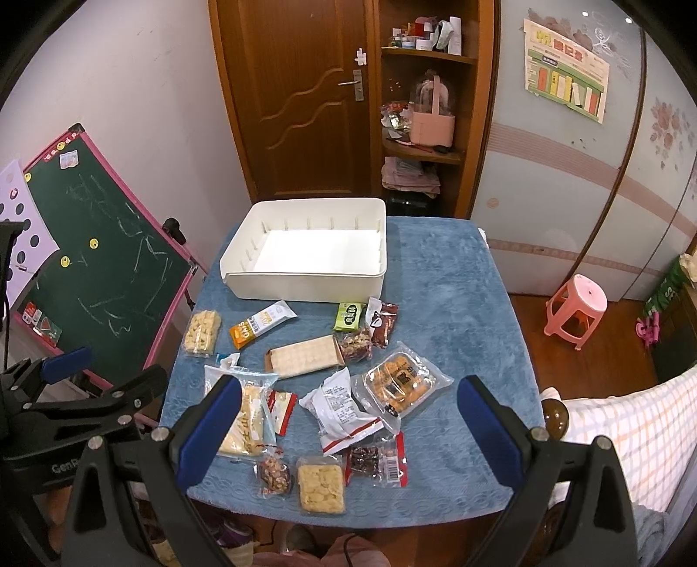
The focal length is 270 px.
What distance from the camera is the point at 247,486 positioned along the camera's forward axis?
12.03 inches

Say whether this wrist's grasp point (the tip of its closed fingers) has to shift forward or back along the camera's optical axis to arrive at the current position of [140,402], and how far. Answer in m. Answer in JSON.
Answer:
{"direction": "back", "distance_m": 0.025}

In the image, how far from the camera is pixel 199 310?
0.518m

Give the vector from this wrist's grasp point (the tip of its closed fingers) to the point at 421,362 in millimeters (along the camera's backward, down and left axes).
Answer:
(-262, 60, -109)

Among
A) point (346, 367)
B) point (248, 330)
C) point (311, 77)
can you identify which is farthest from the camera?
point (311, 77)

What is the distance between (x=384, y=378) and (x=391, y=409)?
48 mm

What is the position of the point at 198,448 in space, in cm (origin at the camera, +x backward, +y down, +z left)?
(-6.8, 4.9, 5.0)

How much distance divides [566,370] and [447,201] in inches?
42.59

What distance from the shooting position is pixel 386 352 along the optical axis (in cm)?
44.0

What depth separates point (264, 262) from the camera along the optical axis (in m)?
0.586

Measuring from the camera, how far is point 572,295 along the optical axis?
3.182ft

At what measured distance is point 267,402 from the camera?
0.378 meters

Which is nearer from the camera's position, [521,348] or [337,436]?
[337,436]

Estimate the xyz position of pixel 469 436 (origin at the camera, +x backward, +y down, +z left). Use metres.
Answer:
(-0.337, 0.208, -0.183)

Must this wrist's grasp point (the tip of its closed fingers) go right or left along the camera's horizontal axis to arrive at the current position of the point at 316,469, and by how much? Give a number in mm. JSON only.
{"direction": "left", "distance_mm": 46}

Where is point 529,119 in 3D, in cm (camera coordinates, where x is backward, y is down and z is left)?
(-61.7, -63.9, -63.7)

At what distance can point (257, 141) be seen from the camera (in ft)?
4.650

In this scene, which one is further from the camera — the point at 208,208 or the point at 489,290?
the point at 208,208

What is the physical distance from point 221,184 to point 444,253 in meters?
1.386

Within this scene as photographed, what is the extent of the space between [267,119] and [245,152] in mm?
284

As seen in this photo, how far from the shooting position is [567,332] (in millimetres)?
1098

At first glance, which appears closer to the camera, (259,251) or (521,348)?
(521,348)

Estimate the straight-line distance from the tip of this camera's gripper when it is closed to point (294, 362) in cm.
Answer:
31.2

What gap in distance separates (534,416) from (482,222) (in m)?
0.904

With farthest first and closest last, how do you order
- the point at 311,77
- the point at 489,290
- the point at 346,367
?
the point at 311,77 → the point at 489,290 → the point at 346,367

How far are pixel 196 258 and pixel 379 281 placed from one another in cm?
71.2

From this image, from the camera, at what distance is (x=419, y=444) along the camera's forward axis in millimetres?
341
